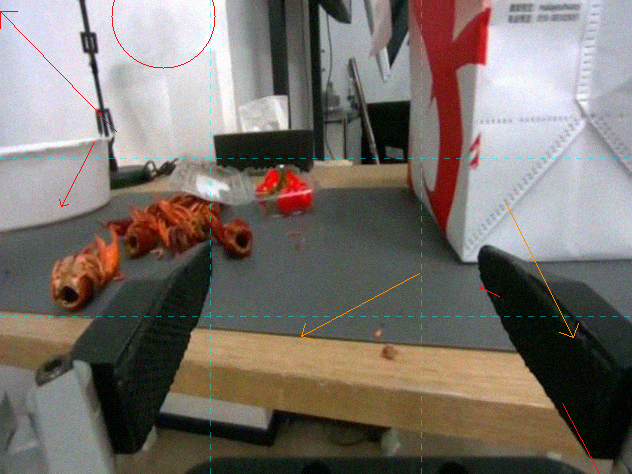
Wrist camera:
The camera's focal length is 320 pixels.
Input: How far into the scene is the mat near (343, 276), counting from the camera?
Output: Around 29.3 cm.
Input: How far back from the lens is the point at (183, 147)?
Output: Around 88.8 cm.
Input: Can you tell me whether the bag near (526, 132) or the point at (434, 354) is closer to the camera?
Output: The point at (434, 354).
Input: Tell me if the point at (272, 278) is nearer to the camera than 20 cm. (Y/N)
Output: N.
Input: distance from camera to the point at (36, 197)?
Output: Around 48.4 cm.
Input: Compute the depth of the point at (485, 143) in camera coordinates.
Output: Around 26.8 cm.
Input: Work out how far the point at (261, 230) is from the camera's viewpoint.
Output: Around 41.8 cm.
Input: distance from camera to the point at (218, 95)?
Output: Around 81.3 cm.
